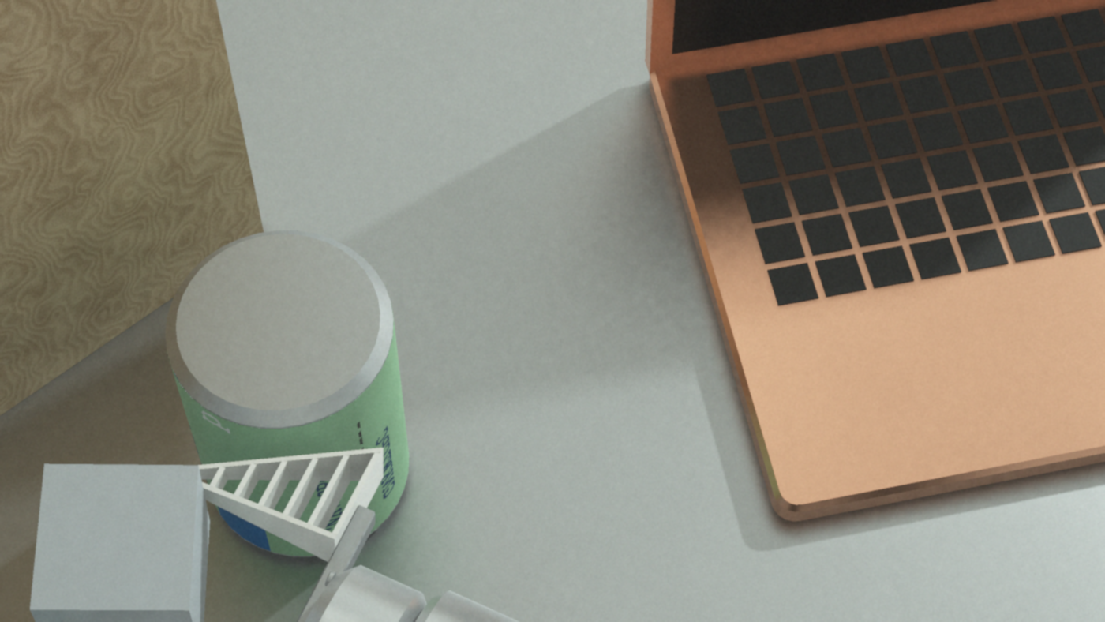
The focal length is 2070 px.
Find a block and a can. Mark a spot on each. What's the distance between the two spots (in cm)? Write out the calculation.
Block: pixel (121, 544), depth ≈ 60.1 cm
Can: pixel (289, 365), depth ≈ 66.1 cm
Difference in the image plane ≈ 6.5 cm
Depth difference = 66.1 − 60.1 = 6.0 cm
Distance = √(difference in the image plane² + depth difference²) = √(6.5² + 6.0²) = 8.8 cm
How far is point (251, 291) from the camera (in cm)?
67.5
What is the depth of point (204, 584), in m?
0.64
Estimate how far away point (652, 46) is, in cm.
83.2
